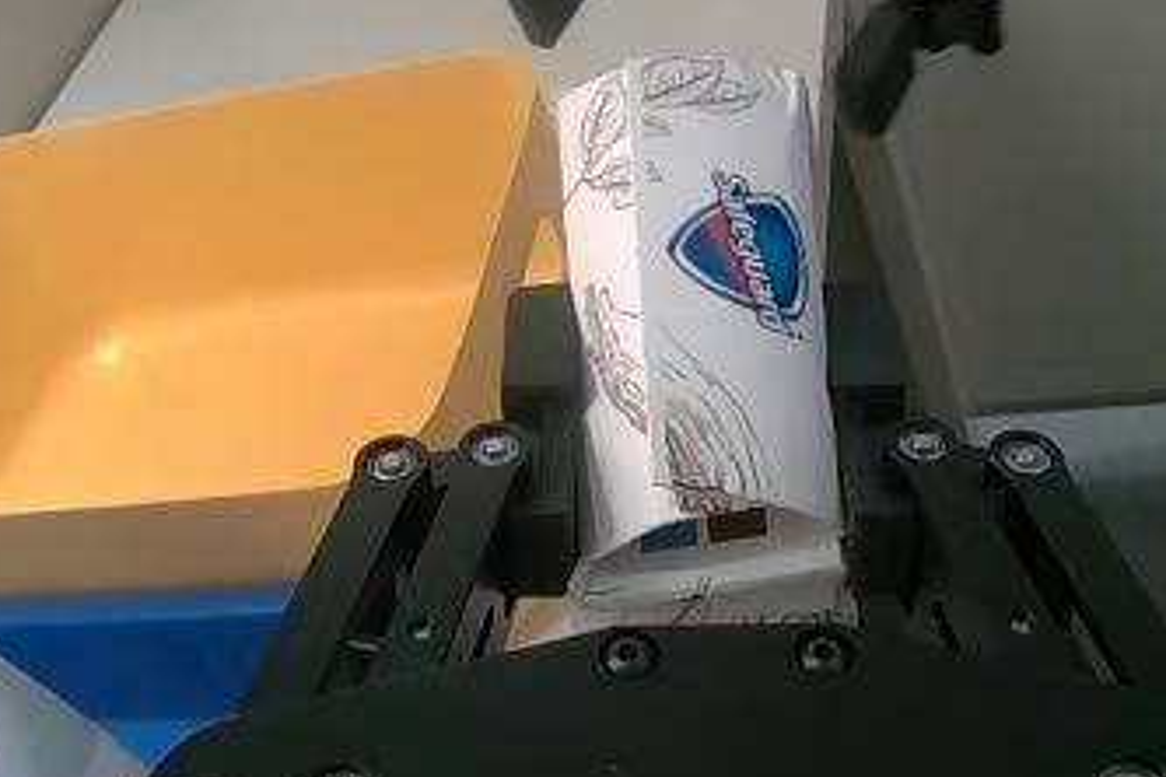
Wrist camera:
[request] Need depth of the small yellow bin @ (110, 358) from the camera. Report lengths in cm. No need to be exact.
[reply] 65 centimeters
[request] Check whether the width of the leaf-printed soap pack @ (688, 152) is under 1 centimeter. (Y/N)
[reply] N
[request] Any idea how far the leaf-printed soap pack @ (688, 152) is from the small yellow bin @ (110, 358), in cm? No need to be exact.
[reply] 56 centimeters
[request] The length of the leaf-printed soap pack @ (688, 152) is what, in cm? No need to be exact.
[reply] 6 centimeters
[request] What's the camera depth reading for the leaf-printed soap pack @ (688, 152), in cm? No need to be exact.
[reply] 17 centimeters
